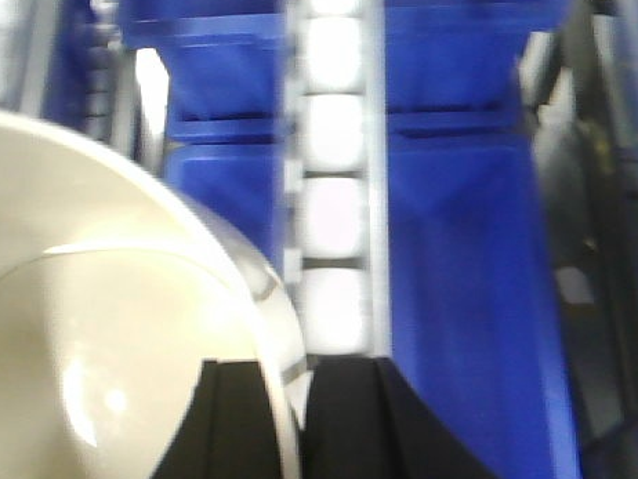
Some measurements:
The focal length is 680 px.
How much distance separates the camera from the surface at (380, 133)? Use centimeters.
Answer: 26.2 cm
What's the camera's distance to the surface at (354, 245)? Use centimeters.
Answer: 24.9 cm
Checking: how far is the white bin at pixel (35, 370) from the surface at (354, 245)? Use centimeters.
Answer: 11.6 cm
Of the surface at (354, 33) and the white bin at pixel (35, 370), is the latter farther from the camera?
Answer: no
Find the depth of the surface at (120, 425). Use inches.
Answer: 6.9 in
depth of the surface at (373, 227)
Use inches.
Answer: 10.0 in
